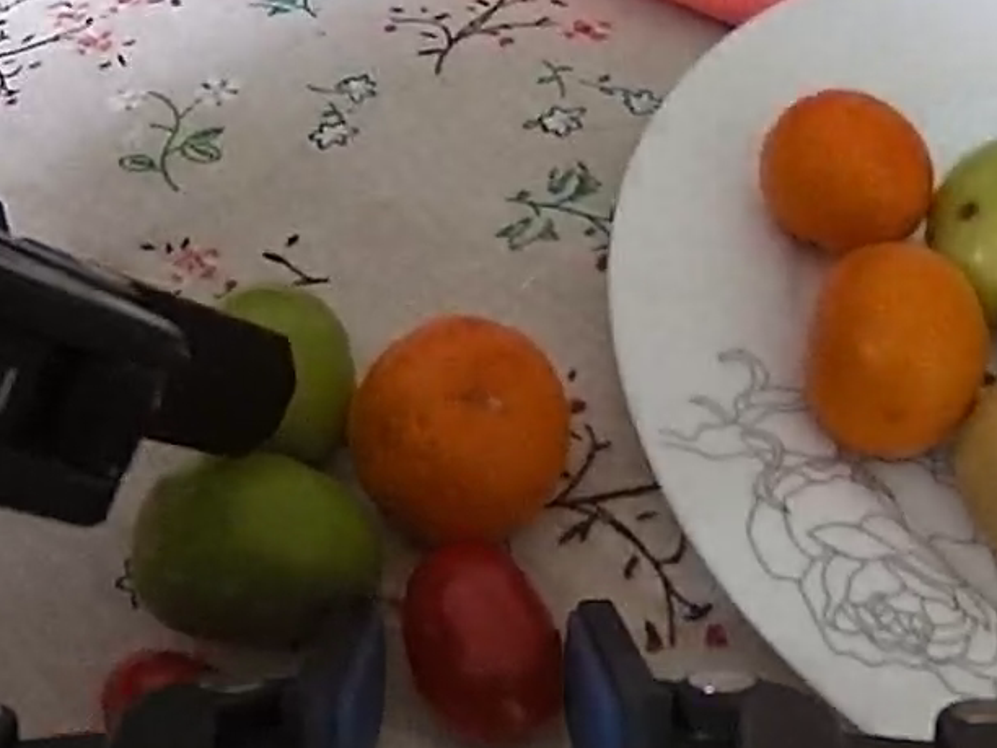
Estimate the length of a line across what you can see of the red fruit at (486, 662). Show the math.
Physical span ~ 3.0 cm
Edges: (455, 544), (509, 747)
Apparent span = sqrt((509 - 455)**2 + (747 - 544)**2) = 210 px
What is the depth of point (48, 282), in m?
0.09
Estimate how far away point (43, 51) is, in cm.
29.2
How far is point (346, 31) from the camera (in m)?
0.28
